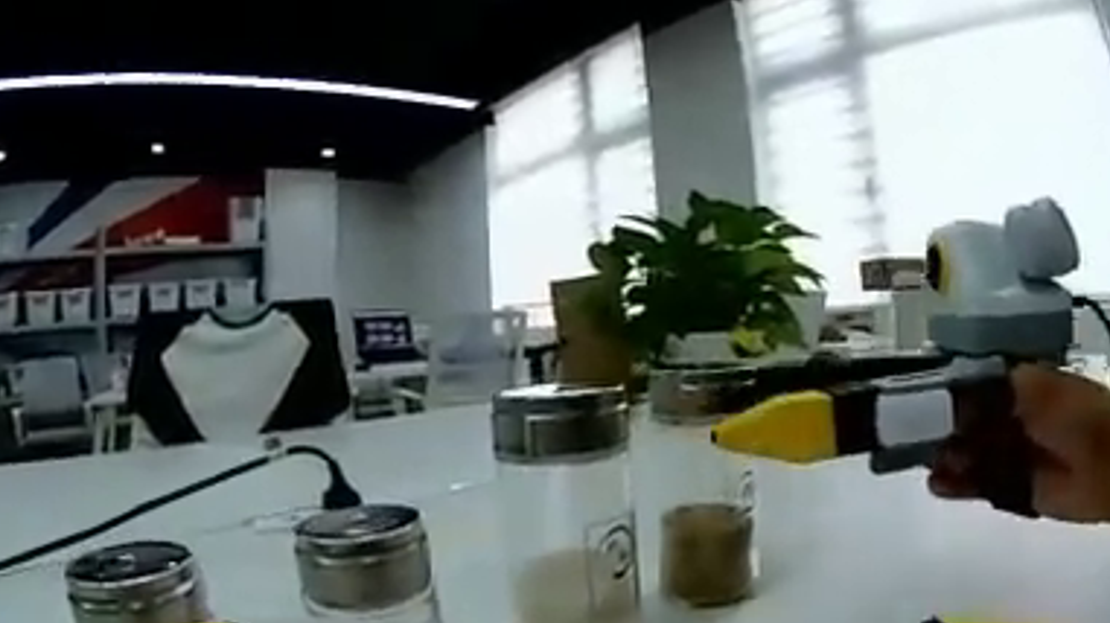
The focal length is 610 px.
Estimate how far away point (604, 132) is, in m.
3.528
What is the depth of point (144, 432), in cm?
94.2
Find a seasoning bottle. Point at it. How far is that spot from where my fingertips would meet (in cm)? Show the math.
Where the fingertips would meet: pixel (578, 597), depth ≈ 12.4 cm
Seasoning bottle: pixel (560, 438), depth ≈ 22.2 cm
Ahead = object depth - fingertip depth = 22.2 - 12.4 = 9.8 cm
Right of the fingertips ≈ -0.8 cm
Down from the fingertips ≈ -2.3 cm
Total distance = √(ahead² + right² + down²) = √(9.8² + (-0.8)² + (-2.3)²) = 10.1 cm
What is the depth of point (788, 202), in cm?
264.7
